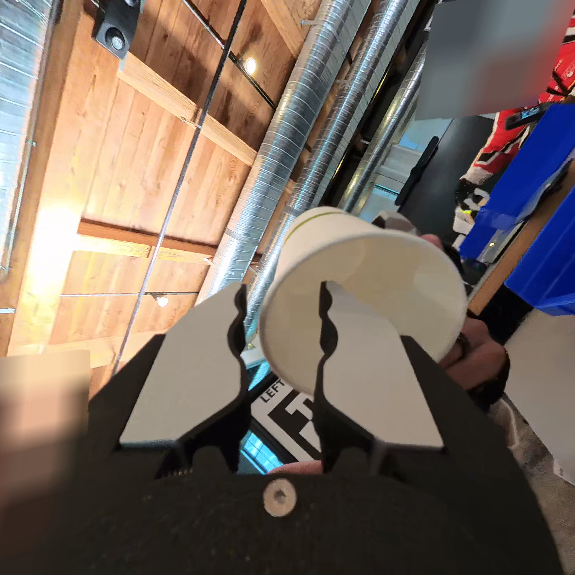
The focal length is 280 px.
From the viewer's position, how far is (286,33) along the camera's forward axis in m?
2.92

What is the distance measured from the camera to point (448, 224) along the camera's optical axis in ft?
11.65

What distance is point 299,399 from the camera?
2.044 feet

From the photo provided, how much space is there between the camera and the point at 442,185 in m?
3.65

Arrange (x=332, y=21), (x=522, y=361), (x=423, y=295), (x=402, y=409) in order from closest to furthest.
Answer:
(x=402, y=409) → (x=423, y=295) → (x=522, y=361) → (x=332, y=21)

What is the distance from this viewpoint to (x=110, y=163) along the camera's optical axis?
7.703 feet

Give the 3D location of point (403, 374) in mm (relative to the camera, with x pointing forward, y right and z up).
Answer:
(77, 32, -25)

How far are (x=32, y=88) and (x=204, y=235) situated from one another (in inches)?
92.01

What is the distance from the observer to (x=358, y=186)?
471.0cm

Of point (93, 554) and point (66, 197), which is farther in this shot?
point (66, 197)

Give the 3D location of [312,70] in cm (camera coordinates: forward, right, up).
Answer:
(278.6, 23.1, 204.2)

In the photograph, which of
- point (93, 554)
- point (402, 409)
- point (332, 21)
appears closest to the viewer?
point (93, 554)

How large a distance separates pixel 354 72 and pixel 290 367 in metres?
4.09

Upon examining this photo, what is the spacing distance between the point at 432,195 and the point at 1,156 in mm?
4009

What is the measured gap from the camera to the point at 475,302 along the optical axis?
676 millimetres

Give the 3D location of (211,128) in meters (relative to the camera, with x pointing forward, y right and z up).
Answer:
(2.564, -0.675, 1.401)

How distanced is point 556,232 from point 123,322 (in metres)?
3.69

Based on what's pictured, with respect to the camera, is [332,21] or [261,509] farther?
[332,21]

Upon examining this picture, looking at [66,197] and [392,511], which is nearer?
[392,511]

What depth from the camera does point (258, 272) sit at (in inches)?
155.52

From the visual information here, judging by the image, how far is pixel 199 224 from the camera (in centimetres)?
340.0

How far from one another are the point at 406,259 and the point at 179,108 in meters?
2.70

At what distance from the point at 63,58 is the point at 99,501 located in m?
2.17
